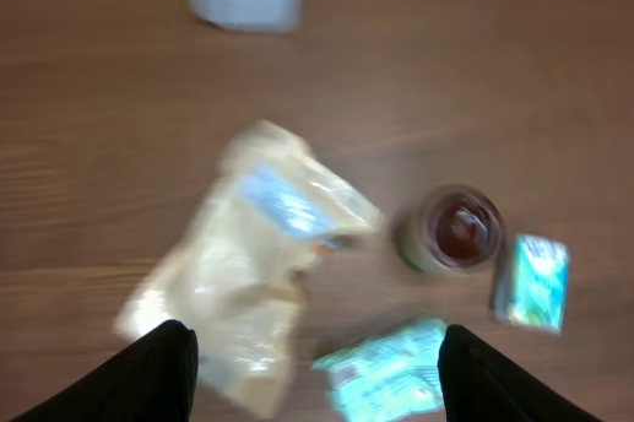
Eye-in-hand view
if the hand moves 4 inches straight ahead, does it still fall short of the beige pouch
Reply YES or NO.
YES
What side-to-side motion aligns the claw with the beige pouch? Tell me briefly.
About 1.0 inches left, I think.
